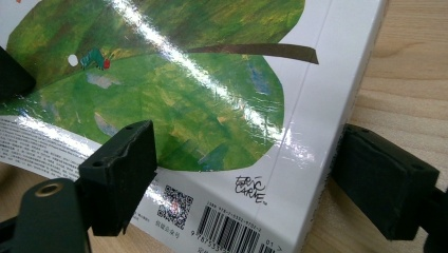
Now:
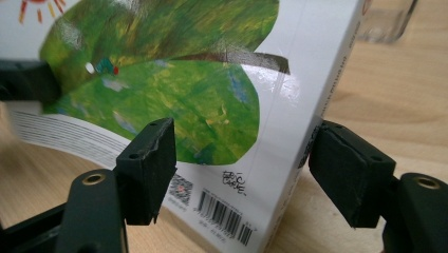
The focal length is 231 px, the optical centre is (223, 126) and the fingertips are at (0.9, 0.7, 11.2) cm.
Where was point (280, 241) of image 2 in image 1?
[315, 243]
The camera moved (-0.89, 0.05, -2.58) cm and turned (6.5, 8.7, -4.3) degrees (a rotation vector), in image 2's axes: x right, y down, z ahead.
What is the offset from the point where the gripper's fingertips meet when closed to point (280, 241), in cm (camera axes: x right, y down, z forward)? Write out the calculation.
Match in image 1: (315, 243)
Lens distortion: small
Corrected for the turn = (315, 243) rotated by (-6.5, -8.7, 4.3) degrees = (271, 277)
Parallax in y = 277 - 241 = 36 px
Pixels from centre = 277 - 126 = 151 px
Depth = (focal length * move down - pixels from centre * move ahead) / parallax = (231 * 0.05 - 151 * (-2.58)) / 36 = (11.55 - (-389.58)) / 36 = 401.13 / 36 = 11.1 cm
Right of the camera = (x - centre x) * depth / focal length = (280 - 223) * 11.1 / 231 = 2.7 cm
Down from the camera = (y - centre y) * depth / focal length = (241 - 126) * 11.1 / 231 = 5.5 cm
From the fingertips = (right, down, depth) - fingertips = (2.7, 5.5, 11.1) - (0.9, 0.7, 11.2) = (1.8, 4.8, -0.1) cm
Between the fingers? no
